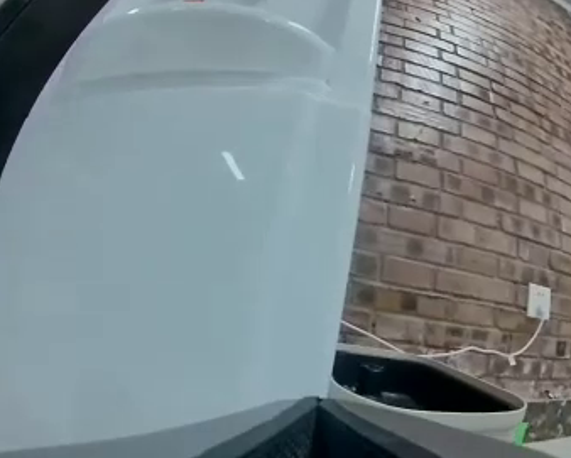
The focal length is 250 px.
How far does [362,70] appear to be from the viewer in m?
0.16

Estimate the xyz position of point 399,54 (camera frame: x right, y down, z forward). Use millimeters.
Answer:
(318, -534, 666)

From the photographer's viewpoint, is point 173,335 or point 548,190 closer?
point 173,335

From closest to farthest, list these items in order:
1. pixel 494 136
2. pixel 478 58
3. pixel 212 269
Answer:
1. pixel 212 269
2. pixel 494 136
3. pixel 478 58

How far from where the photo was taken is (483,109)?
1.989 ft

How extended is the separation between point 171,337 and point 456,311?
56.3 cm

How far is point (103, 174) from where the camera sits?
0.14 meters

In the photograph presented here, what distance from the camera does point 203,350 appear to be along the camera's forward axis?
0.12m

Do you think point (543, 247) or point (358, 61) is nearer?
point (358, 61)

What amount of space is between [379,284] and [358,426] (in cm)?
45.7

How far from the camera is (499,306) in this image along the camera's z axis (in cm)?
45.5

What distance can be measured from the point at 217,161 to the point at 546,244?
81.2cm

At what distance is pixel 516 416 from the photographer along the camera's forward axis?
119 mm

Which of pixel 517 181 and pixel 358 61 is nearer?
pixel 358 61

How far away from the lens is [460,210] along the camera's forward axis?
0.53 m

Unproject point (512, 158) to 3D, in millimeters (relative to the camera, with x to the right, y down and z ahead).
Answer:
(624, -230, 560)

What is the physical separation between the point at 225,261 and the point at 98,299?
0.09 meters

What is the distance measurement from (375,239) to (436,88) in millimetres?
500

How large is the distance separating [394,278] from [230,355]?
0.45 metres

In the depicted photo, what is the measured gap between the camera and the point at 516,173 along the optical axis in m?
0.55

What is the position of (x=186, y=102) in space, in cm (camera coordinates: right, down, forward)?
(-6.2, -7.9, 15.3)

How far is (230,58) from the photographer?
0.15 metres

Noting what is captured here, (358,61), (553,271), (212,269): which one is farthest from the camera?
(553,271)
